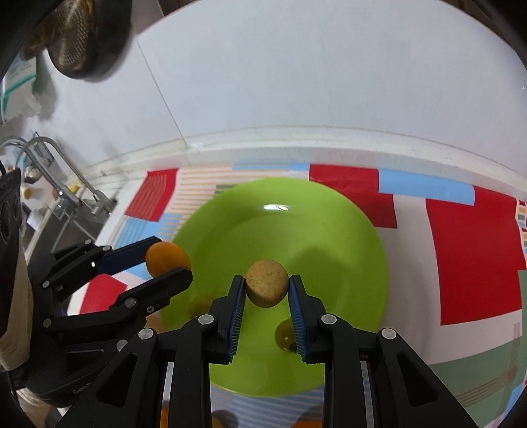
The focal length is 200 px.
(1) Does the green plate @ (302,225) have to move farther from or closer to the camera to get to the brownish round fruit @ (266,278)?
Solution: closer
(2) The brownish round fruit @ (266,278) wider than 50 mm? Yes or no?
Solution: no
